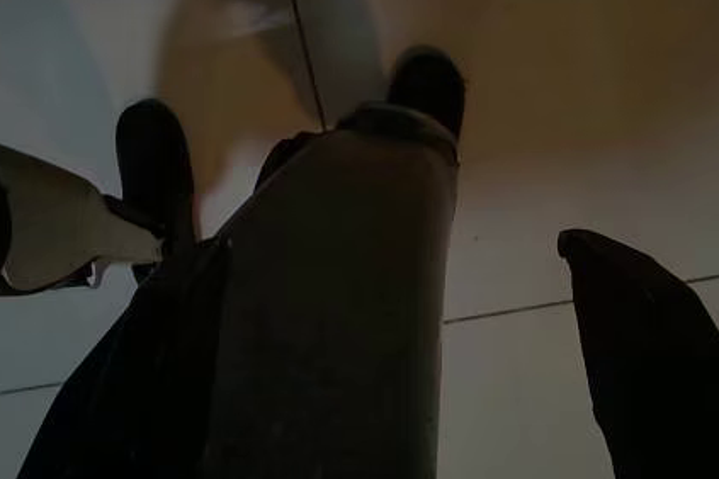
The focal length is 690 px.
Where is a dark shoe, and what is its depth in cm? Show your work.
Pixel: (427, 82)
Opposite edges: (397, 67), (464, 103)
Size in pixels = √((464 - 397)² + (103 - 67)²) = 76 px
Physical size ≈ 6.6 cm
Distance = focal length · physical size / size in pixels = 690 · 6.6 / 76 = 59.9 cm
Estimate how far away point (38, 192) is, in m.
0.402
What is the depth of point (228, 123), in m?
0.622
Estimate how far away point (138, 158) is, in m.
0.619
